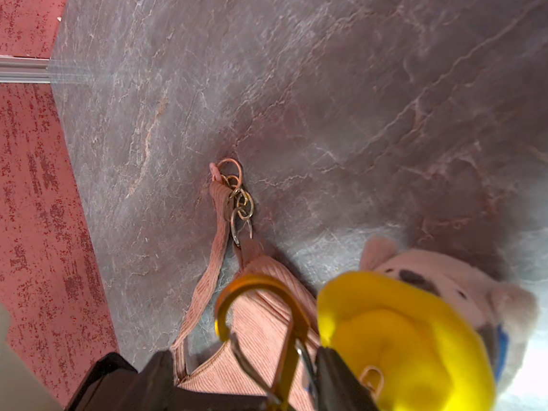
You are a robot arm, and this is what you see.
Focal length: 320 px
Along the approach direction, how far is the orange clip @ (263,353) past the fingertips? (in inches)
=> 4.4
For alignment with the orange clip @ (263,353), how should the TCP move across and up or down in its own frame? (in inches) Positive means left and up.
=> -0.7, -5.5
